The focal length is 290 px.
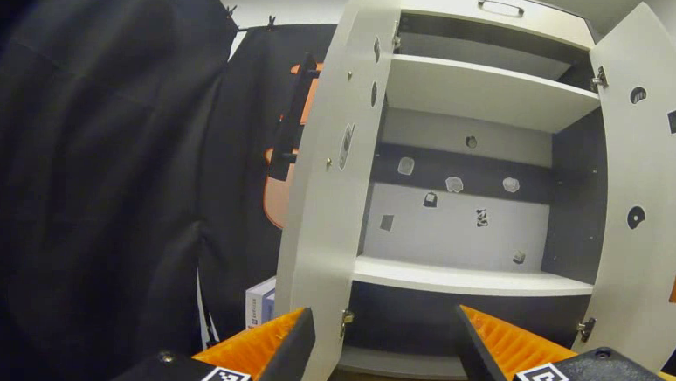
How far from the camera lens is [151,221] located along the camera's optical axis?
662mm

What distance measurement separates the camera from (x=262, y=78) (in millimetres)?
976

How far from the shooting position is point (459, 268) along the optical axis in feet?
1.972

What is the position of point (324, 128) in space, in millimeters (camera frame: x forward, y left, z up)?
(214, 12, 54)

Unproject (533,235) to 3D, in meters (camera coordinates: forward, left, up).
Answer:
(0.613, -0.521, -0.145)

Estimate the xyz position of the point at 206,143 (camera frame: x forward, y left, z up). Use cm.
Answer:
(87.6, 45.7, 17.5)

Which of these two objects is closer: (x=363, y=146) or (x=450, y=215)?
(x=363, y=146)

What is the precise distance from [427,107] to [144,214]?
838 mm

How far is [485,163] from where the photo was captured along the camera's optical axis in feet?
2.169

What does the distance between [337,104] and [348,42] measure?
0.232 ft

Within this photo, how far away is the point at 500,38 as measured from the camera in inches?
18.15

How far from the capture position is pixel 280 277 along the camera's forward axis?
193mm

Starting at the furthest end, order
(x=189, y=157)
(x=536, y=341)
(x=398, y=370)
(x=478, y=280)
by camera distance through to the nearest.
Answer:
(x=189, y=157), (x=478, y=280), (x=398, y=370), (x=536, y=341)

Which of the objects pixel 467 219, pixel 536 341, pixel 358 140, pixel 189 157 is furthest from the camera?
pixel 189 157

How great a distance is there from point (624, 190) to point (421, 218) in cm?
48.8

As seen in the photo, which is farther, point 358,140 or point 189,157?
point 189,157

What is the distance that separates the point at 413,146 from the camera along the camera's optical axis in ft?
2.324

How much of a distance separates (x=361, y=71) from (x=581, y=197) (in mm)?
568

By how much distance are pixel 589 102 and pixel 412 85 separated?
410 mm

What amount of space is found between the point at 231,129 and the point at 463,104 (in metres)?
0.755

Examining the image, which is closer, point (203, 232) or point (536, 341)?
point (536, 341)

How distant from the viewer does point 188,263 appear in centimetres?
77.5

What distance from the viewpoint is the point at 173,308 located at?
695 mm
